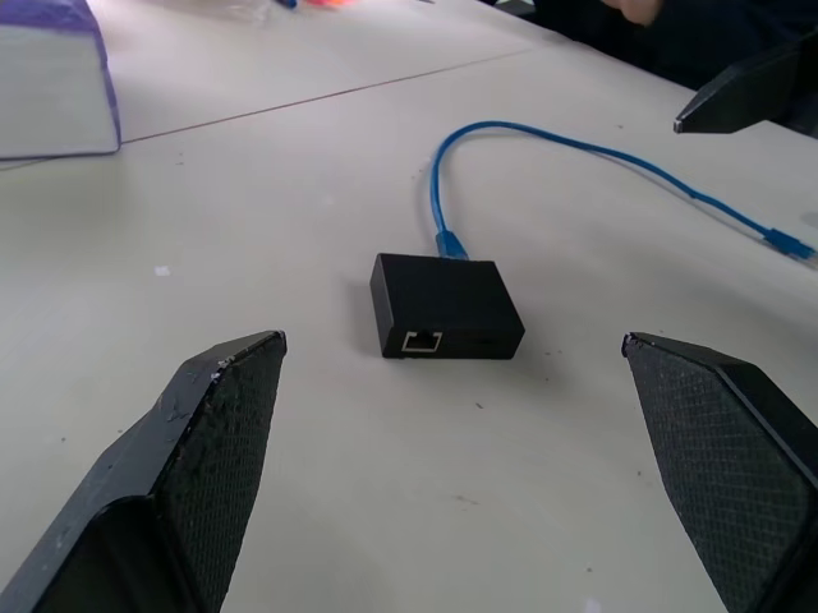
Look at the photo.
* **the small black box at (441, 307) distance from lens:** 17.7 cm
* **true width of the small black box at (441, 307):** 5.1 cm
